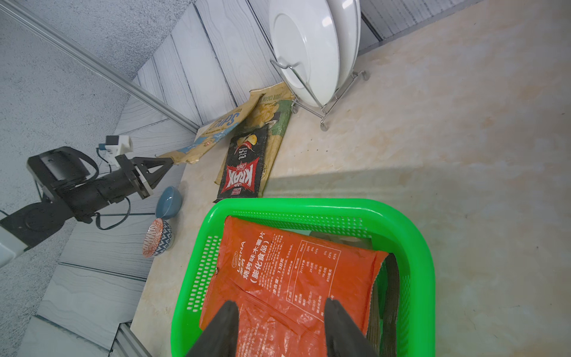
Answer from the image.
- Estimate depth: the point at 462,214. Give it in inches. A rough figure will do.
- 9in
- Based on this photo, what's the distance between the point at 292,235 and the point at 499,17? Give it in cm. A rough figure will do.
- 41cm
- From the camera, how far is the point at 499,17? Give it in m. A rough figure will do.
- 0.28m
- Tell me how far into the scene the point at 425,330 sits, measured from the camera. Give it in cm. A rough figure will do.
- 16cm
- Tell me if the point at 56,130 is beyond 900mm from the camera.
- no
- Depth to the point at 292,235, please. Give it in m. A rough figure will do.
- 0.28m
